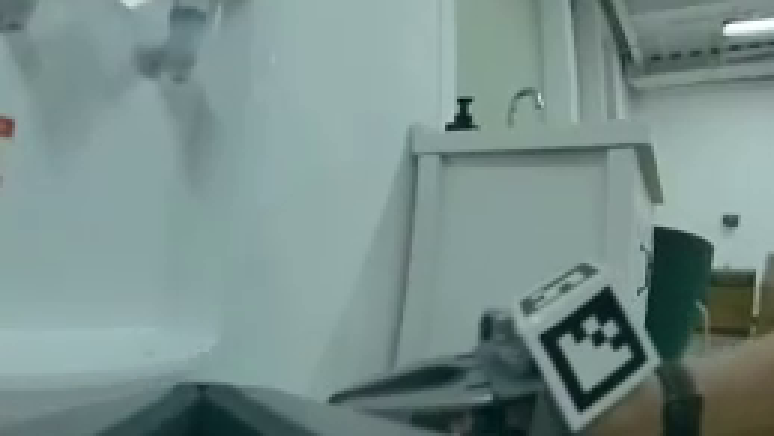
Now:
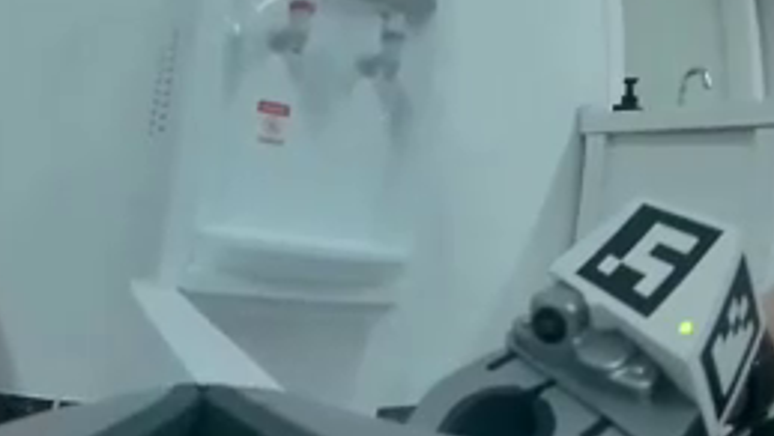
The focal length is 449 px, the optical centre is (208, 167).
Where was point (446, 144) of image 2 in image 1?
[268, 168]
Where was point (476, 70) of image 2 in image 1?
[304, 83]
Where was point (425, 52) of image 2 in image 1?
[239, 49]
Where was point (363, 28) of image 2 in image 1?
[143, 3]
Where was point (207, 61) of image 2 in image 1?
out of view
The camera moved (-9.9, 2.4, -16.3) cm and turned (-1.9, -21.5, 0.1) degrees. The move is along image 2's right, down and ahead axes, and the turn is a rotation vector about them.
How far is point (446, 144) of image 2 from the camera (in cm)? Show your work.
Match in image 1: (268, 168)
Lens distortion: too large to triangulate
Depth ≈ 83.2 cm
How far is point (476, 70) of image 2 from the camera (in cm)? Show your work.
Match in image 1: (304, 83)
Lens distortion: too large to triangulate
Depth ≈ 85.2 cm
